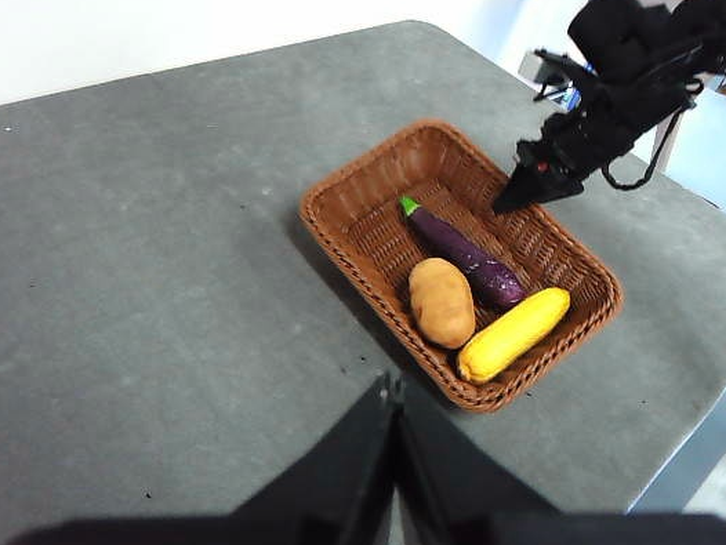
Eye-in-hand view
From the camera's viewpoint, is the spot at 617,389 closer in than the spot at 177,2?
A: Yes
B: No
A
Can you tell if the spot at 384,443 is closer to the camera than the spot at 413,342?
A: Yes
B: No
A
how far behind the spot at 262,418, depth-wise, is the spot at 26,119?
A: 47.1 cm
B: 21.7 cm
B
How far off is the spot at 166,169 from whoever took this picture?
A: 49.7 cm
B: 74.1 cm
C: 110.3 cm
D: 33.4 cm
B
In three-dimensional space, how far apart are the spot at 617,389 and the spot at 384,443?
A: 94.6 cm
B: 58.7 cm
B
